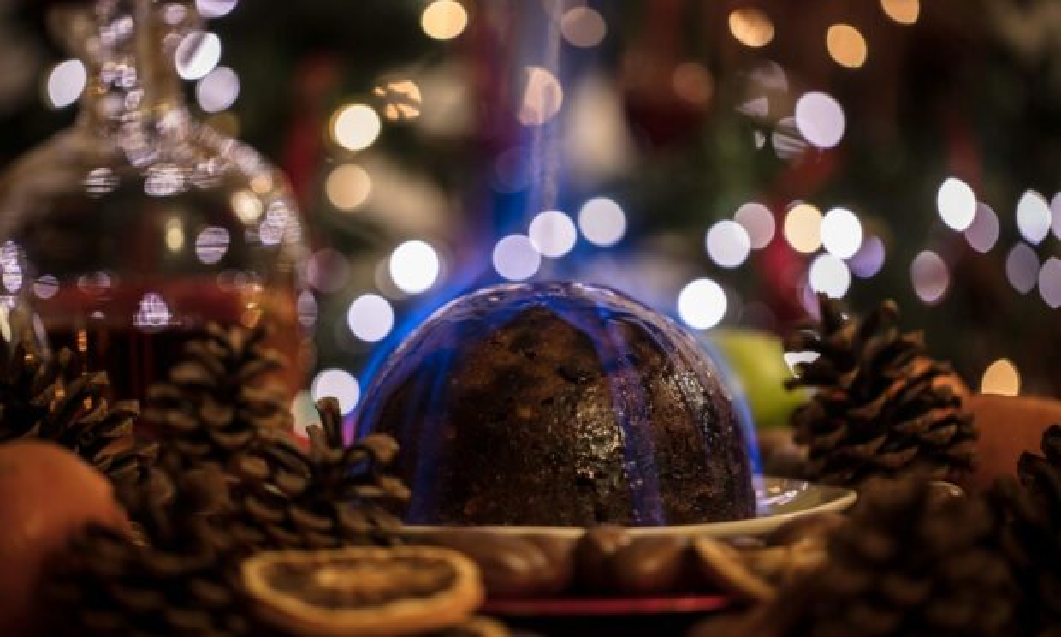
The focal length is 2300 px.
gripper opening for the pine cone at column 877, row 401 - 0.075m.
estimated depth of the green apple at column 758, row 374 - 1.188m.
